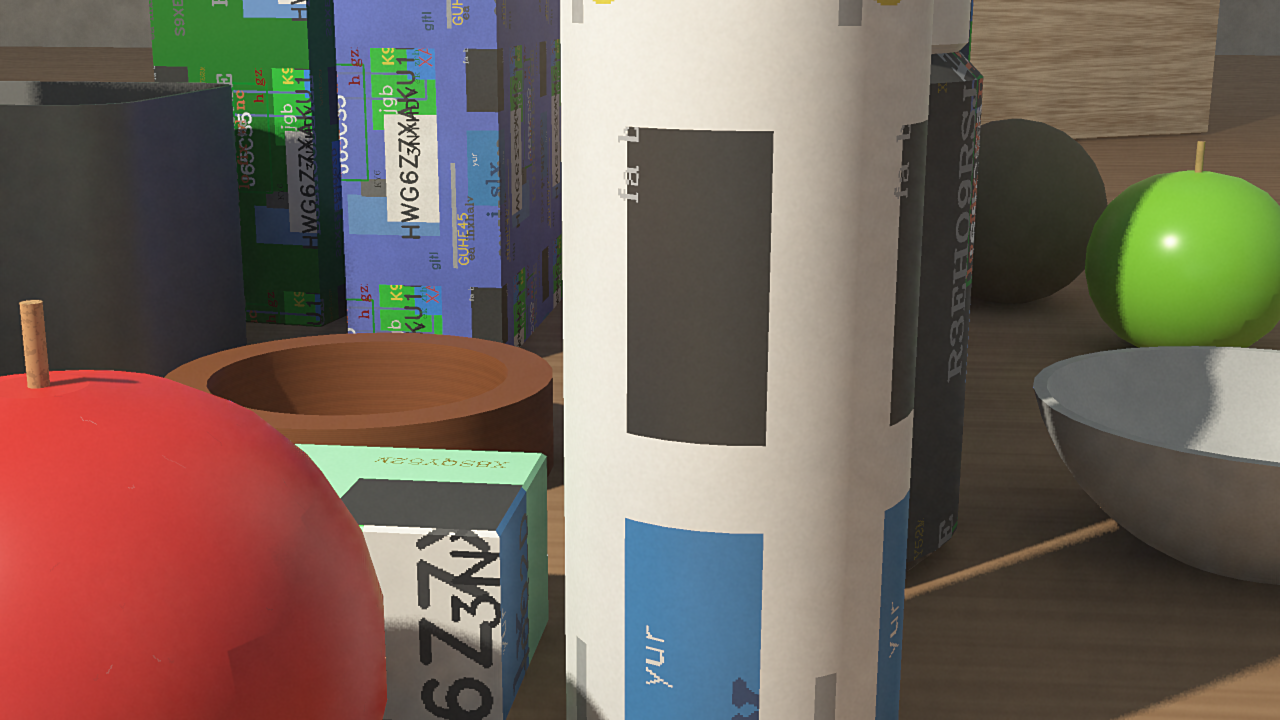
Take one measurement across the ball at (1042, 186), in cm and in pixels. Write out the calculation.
Actual size ≈ 6.7 cm
Edges: (1036, 299), (1046, 124)
Size in the image = √((1046 − 1036)² + (299 − 124)²) = 175 px
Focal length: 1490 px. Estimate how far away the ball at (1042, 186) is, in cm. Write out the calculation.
Distance from the camera = focal length × actual size / size in the image = 1490 × 6.7 / 175 = 57.0 cm
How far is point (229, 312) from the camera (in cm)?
49.8
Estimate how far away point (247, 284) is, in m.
0.550
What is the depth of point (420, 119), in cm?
47.0
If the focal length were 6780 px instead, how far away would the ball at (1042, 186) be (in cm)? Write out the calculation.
Distance from the camera = focal length × actual size / size in the image = 6780 × 6.7 / 175 = 259.6 cm
